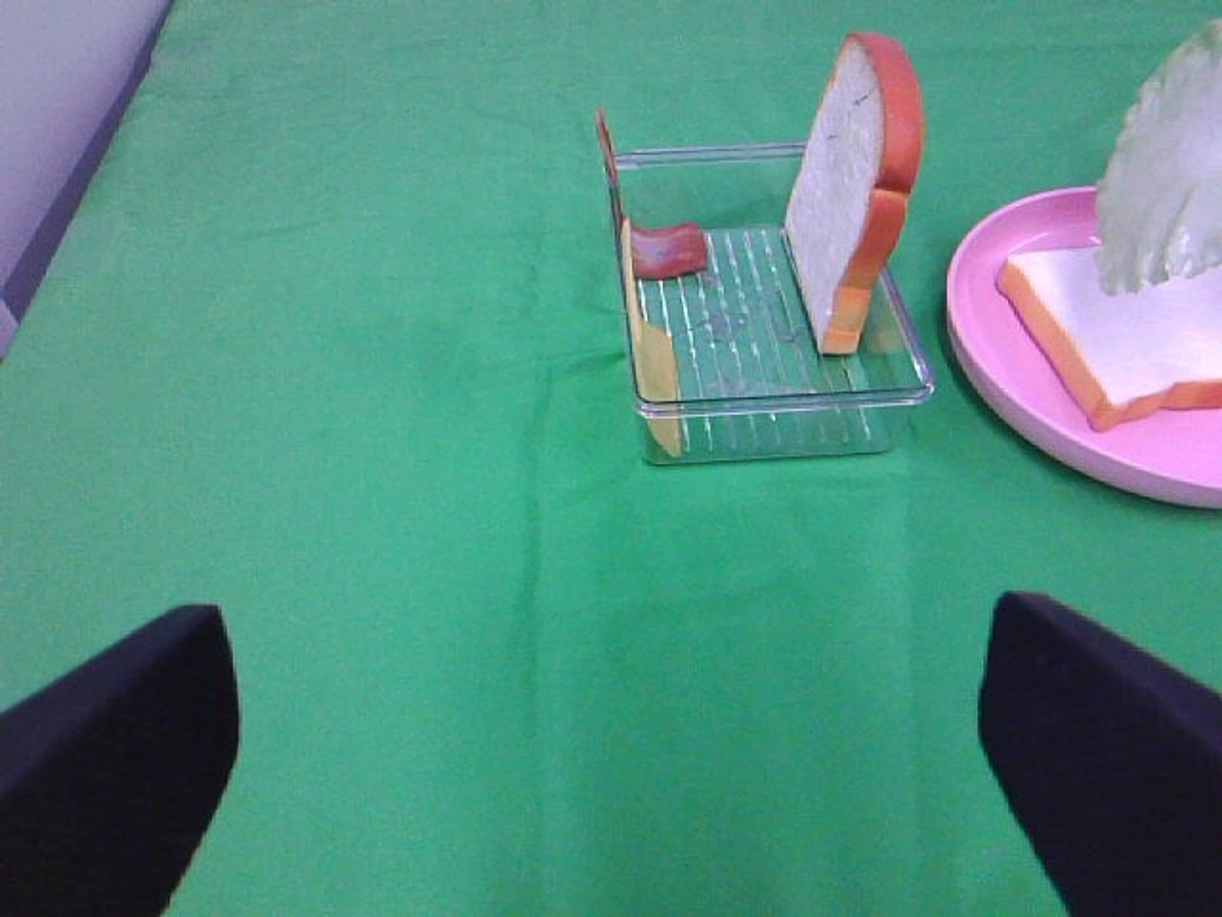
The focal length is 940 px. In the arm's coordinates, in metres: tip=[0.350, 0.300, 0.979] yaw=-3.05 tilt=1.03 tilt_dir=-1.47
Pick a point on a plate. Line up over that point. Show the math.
Plate: pixel (1165, 457)
Going straight down, the gripper lands: below the picture
Offset right in the picture ≈ 0.262 m
Offset up in the picture ≈ 0.207 m
Picture right, in the arm's axes = (cos(yaw), sin(yaw)) = (cos(-3.05), sin(-3.05)) = (-0.996, -0.091)
Picture up, in the arm's axes = (-sin(yaw), cos(yaw)) = (0.091, -0.996)
Move = offset right · picture right + offset up · picture up = 0.262 · (-0.996, -0.091) + 0.207 · (0.091, -0.996) = (-0.242, -0.230) m
New position = tip + move = (0.350, 0.300) + (-0.242, -0.230) = (0.108, 0.070) m
Distance to move = √((-0.242)² + (-0.230)²) = 0.334 m
Already lined up (within 0.02 m)? 0.334 ≥ 0.02, so no
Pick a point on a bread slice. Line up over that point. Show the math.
Bread slice: pixel (846, 211)
Going straight down, the gripper lands: below the picture
Offset right in the picture ≈ 0.115 m
Offset up in the picture ≈ 0.302 m
Picture right, in the arm's axes = (cos(yaw), sin(yaw)) = (cos(-3.05), sin(-3.05)) = (-0.996, -0.091)
Picture up, in the arm's axes = (-sin(yaw), cos(yaw)) = (0.091, -0.996)
Move = offset right · picture right + offset up · picture up = 0.115 · (-0.996, -0.091) + 0.302 · (0.091, -0.996) = (-0.087, -0.311) m
New position = tip + move = (0.350, 0.300) + (-0.087, -0.311) = (0.263, -0.011) m
Distance to move = √((-0.087)² + (-0.311)²) = 0.323 m
Already lined up (within 0.02 m)? 0.323 ≥ 0.02, so no
